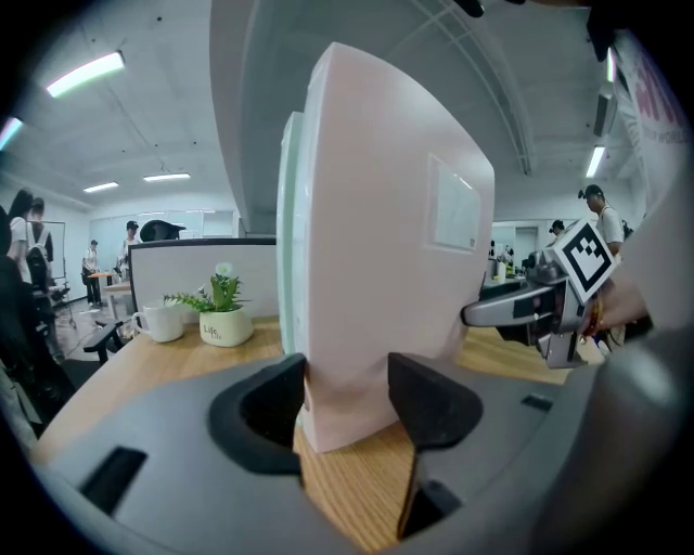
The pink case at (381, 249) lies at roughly 0.088 metres from the camera.
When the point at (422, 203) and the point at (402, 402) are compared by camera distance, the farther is the point at (422, 203).
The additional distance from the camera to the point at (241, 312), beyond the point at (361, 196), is 0.255 metres.
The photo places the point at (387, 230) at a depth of 0.087 metres.
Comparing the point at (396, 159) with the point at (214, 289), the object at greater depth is the point at (214, 289).
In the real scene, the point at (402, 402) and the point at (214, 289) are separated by 0.390 metres, point to point.
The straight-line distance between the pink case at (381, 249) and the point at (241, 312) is 0.373 metres.
